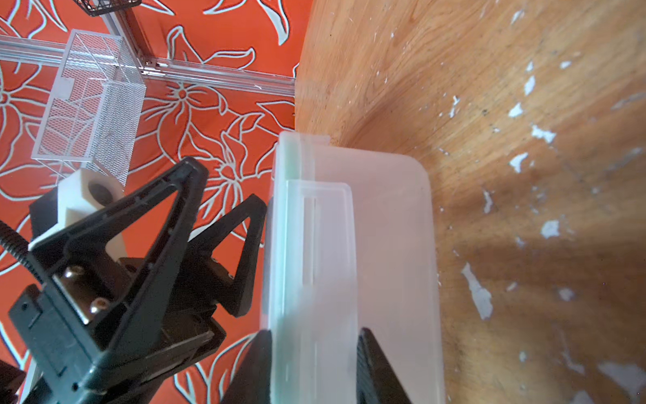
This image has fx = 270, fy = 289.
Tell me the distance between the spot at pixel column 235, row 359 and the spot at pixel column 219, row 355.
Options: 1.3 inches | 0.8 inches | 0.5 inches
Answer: 1.3 inches
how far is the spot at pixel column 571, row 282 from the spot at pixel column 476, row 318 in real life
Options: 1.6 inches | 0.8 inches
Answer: 1.6 inches
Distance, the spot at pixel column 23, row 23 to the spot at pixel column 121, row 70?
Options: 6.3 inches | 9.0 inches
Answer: 9.0 inches
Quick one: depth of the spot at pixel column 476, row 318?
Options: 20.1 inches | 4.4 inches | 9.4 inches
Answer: 4.4 inches
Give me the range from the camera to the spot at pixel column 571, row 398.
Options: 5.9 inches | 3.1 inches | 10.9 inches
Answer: 3.1 inches
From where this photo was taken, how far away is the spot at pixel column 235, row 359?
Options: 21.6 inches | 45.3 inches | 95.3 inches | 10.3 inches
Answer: 21.6 inches
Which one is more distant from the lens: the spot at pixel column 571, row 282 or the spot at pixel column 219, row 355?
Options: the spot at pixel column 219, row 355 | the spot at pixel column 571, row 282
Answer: the spot at pixel column 219, row 355
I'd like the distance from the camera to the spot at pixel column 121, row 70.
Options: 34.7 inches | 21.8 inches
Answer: 21.8 inches
